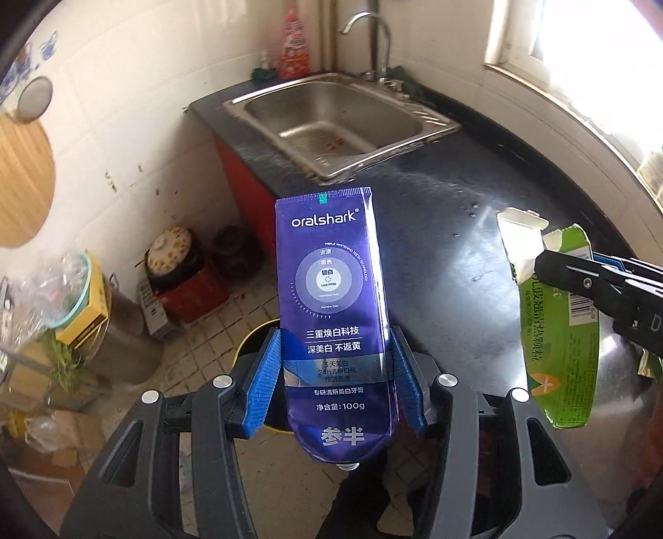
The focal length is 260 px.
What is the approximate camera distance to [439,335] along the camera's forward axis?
24.0 centimetres

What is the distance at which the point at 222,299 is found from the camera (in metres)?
1.068

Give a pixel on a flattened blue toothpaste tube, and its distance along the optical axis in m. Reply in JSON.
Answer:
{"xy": [332, 299], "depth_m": 0.116}

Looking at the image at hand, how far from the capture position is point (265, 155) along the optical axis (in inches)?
15.95

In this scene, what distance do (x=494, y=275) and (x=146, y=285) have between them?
1284 mm

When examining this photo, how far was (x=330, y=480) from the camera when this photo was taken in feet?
2.307

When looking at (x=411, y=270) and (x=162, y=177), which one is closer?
(x=411, y=270)

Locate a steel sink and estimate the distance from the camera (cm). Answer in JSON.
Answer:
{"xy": [336, 120], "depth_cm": 72.0}

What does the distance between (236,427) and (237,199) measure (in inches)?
40.78

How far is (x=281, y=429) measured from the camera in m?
0.415

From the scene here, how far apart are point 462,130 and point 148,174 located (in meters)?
1.006

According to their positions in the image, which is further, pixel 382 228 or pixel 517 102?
pixel 517 102

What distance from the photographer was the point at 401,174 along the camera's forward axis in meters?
0.371

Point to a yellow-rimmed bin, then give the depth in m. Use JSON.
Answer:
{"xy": [253, 336], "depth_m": 0.511}

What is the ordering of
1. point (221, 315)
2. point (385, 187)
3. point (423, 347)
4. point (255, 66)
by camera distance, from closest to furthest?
point (423, 347) → point (385, 187) → point (255, 66) → point (221, 315)

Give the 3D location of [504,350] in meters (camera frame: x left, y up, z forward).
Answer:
(-0.191, -0.091, 0.225)

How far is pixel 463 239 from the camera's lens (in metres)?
0.304

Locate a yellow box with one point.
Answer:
(87, 315)

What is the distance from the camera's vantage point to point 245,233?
1059 mm

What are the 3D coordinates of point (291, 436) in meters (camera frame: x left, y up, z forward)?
(0.155, -0.630, 0.802)

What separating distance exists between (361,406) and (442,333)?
173 mm
